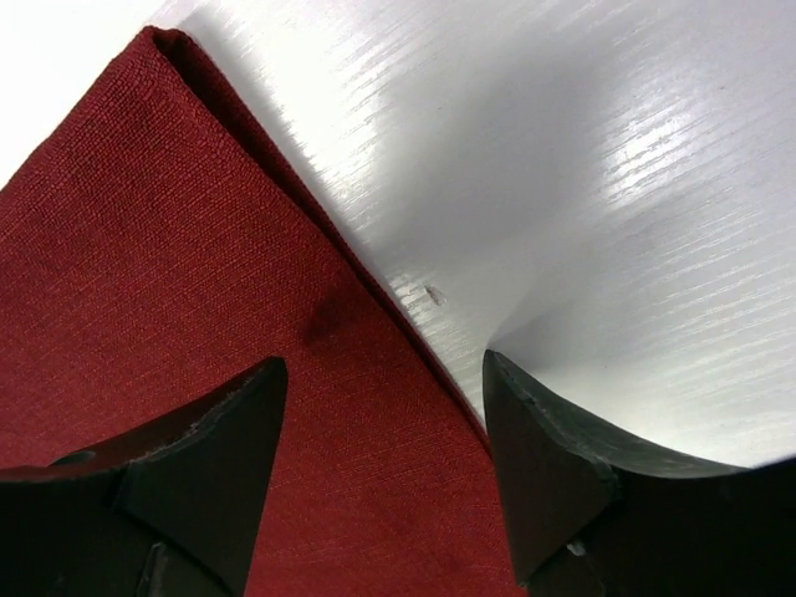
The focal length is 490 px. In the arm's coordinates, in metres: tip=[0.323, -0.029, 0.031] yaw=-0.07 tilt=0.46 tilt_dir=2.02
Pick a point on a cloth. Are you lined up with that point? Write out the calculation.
Cloth: at (169, 255)
Going straight down, the gripper lands at: (389, 353)
Error right in the picture: about -0.067 m
Error up in the picture: about 0.030 m
Picture right, in the arm's axes = (cos(yaw), sin(yaw)) = (cos(-0.07), sin(-0.07)) = (0.998, -0.070)
Picture up, in the arm's axes = (-sin(yaw), cos(yaw)) = (0.070, 0.998)
Move = error right * picture right + error up * picture up = -0.067 * (0.998, -0.070) + 0.030 * (0.070, 0.998) = (-0.065, 0.035) m
New position = tip + move = (0.323, -0.029) + (-0.065, 0.035) = (0.258, 0.006) m
Distance to move = sqrt((-0.065)^2 + 0.035^2) = 0.074 m
Lined up (within 0.02 m)? 0.074 >= 0.02, so no
